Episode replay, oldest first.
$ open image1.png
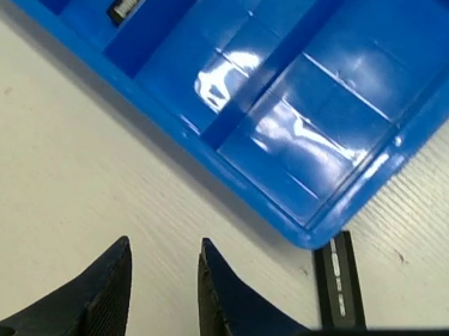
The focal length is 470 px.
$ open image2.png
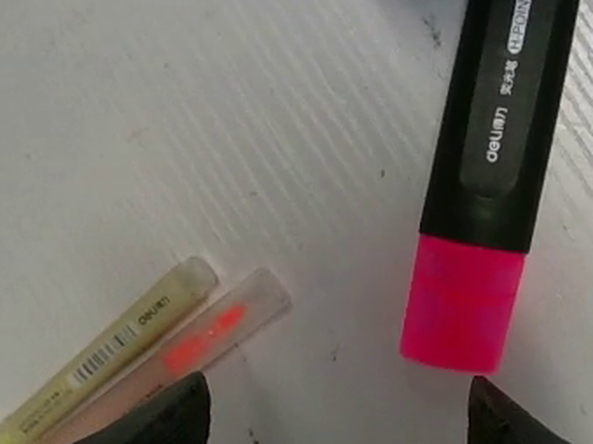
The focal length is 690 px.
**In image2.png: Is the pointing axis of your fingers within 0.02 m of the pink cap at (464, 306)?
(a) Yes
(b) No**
b

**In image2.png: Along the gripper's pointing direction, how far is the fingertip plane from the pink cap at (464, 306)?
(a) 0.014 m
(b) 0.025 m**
b

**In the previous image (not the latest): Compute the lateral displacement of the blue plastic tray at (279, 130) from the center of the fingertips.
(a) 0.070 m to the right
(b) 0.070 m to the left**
a

